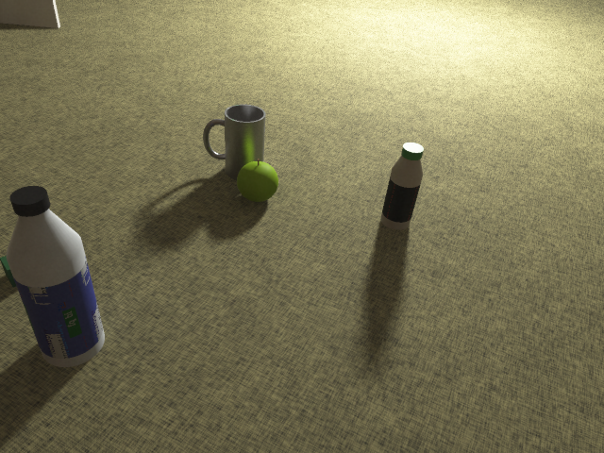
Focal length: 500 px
Let me know the depth of the mug at (239, 137). Tell me briefly.
It's about 81.1 cm away.
What's farther from the viewpoint: the bottle at (403, 188) or the point at (39, 196)? Tell me briefly.
The bottle at (403, 188), it's more distant.
If you measured straight from the mug at (239, 137) to the bottle at (403, 188) with a ruler, what would you get? Tell me briefly.
27.5 cm or so.
By what amount is the point at (406, 213) deeper than the point at (70, 330)? Tell me briefly.
Estimated 25.6 cm.
Taking depth into account, what's the distance between the point at (39, 196) and the point at (70, 330)? Tell me briefly.
Approximately 15.1 cm.
